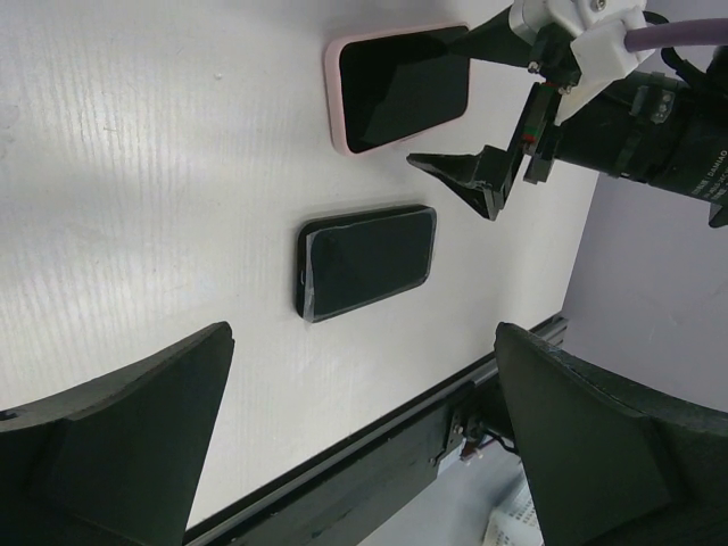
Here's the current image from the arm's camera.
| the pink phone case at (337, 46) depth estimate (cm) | 27 |
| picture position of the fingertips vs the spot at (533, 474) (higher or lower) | higher |
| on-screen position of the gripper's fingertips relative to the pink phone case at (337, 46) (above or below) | below |
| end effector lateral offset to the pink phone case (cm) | 2 left |
